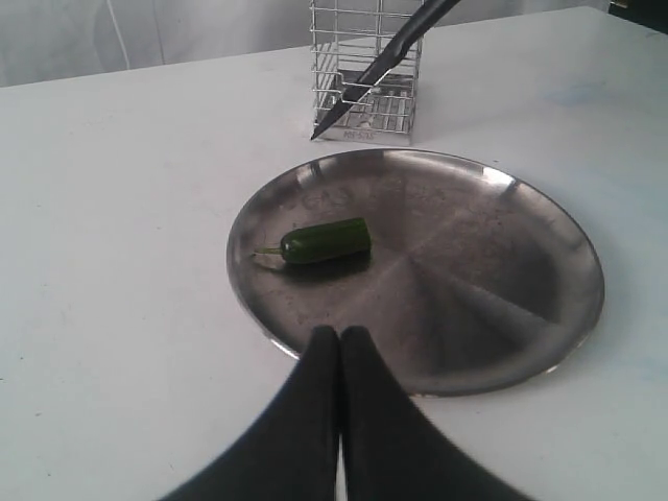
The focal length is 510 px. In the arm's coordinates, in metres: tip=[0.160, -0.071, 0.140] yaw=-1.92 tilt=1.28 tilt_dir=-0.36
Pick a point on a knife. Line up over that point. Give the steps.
Knife: pixel (381, 65)
Going straight down, the gripper lands: below the picture
Gap right in the picture ~ 0.047 m
Gap up in the picture ~ 0.389 m
Picture right, in the arm's axes = (cos(yaw), sin(yaw)) = (cos(-1.92), sin(-1.92)) = (-0.342, -0.940)
Picture up, in the arm's axes = (-sin(yaw), cos(yaw)) = (0.940, -0.342)
Move = gap right * picture right + gap up * picture up = 0.047 * (-0.342, -0.940) + 0.389 * (0.940, -0.342) = (0.350, -0.177) m
New position = tip + move = (0.160, -0.071) + (0.350, -0.177) = (0.510, -0.248) m
Distance to move = sqrt(0.350**2 + (-0.177)**2) = 0.392 m
Lined up before moving (within 0.02 m)? 0.392 >= 0.02, so no
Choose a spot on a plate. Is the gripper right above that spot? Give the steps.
Plate: pixel (470, 271)
Going straight down, the gripper lands: below the picture
Gap right in the picture ~ 0.101 m
Gap up in the picture ~ 0.192 m
Picture right, in the arm's axes = (cos(yaw), sin(yaw)) = (cos(-1.92), sin(-1.92)) = (-0.342, -0.940)
Picture up, in the arm's axes = (-sin(yaw), cos(yaw)) = (0.940, -0.342)
Move = gap right * picture right + gap up * picture up = 0.101 * (-0.342, -0.940) + 0.192 * (0.940, -0.342) = (0.146, -0.161) m
New position = tip + move = (0.160, -0.071) + (0.146, -0.161) = (0.306, -0.232) m
Distance to move = sqrt(0.146**2 + (-0.161)**2) = 0.217 m
Lined up (within 0.02 m)? 0.217 >= 0.02, so no
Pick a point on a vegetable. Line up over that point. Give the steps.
Vegetable: pixel (326, 240)
Going straight down, the gripper lands: below the picture
Gap right in the picture ~ 0.000 m
Gap up in the picture ~ 0.202 m
Picture right, in the arm's axes = (cos(yaw), sin(yaw)) = (cos(-1.92), sin(-1.92)) = (-0.342, -0.940)
Picture up, in the arm's axes = (-sin(yaw), cos(yaw)) = (0.940, -0.342)
Move = gap right * picture right + gap up * picture up = 0.000 * (-0.342, -0.940) + 0.202 * (0.940, -0.342) = (0.190, -0.069) m
New position = tip + move = (0.160, -0.071) + (0.190, -0.069) = (0.350, -0.140) m
Distance to move = sqrt(0.190**2 + (-0.069)**2) = 0.202 m
Lined up before moving (within 0.02 m)? 0.202 >= 0.02, so no
